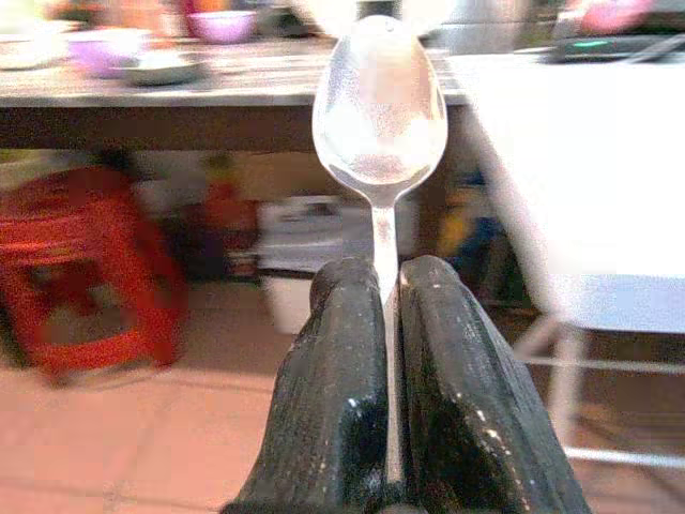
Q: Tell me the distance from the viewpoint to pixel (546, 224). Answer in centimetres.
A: Depth: 29.3 centimetres.
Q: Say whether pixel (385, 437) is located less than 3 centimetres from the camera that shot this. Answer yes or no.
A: No.
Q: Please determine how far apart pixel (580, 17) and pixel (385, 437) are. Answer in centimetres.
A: About 91.4 centimetres apart.
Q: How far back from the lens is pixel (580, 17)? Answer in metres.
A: Around 0.754 metres.
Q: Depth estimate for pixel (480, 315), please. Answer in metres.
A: 0.073 metres from the camera.
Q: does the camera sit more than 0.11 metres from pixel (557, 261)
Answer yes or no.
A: Yes.
